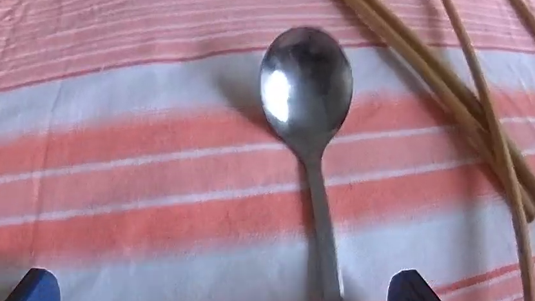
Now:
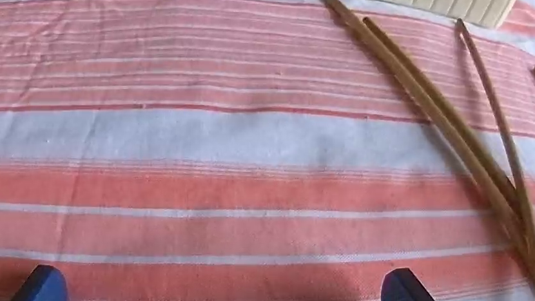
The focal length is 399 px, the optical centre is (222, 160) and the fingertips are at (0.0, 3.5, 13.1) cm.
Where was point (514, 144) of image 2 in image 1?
[477, 58]
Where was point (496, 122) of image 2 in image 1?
[457, 38]
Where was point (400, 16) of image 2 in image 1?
out of view
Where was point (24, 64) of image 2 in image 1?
out of view
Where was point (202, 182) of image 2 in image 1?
[159, 129]
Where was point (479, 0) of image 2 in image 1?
out of view
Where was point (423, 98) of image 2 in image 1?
[376, 22]
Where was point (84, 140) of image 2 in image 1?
[51, 109]
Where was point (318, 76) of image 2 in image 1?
[267, 13]
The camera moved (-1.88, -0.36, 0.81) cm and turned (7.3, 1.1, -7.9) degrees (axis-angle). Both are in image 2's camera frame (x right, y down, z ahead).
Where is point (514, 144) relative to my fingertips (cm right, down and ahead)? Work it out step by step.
In image 1: (477, 58)
Lens distortion: too large to triangulate
Depth by eye ~ 15.9 cm
Right of the camera ~ 14.5 cm
Down from the camera ~ -0.8 cm
Offset = (right, down, depth) - fingertips = (14.5, -0.8, 15.9) - (0.0, 3.5, 13.1) = (14.5, -4.3, 2.8) cm
Would the fingertips close on that exact spot? no
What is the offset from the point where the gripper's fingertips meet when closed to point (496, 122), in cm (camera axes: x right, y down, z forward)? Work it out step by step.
In image 1: (457, 38)
Lens distortion: too large to triangulate
Depth by eye ~ 17.5 cm
Right of the camera ~ 14.6 cm
Down from the camera ~ -2.0 cm
Offset = (right, down, depth) - fingertips = (14.6, -2.0, 17.5) - (0.0, 3.5, 13.1) = (14.6, -5.5, 4.4) cm
Would the fingertips close on that exact spot? no
